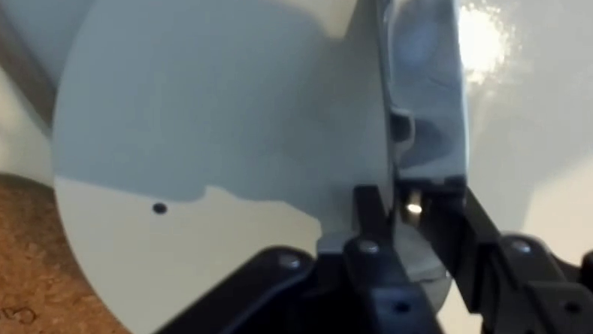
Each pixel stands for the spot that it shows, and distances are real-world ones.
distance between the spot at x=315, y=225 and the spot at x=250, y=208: 22 millimeters
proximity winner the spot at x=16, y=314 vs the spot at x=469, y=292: the spot at x=469, y=292
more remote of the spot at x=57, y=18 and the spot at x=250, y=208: the spot at x=57, y=18
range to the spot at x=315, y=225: 176 millimeters
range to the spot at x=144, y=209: 168 millimeters
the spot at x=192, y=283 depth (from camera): 182 millimeters
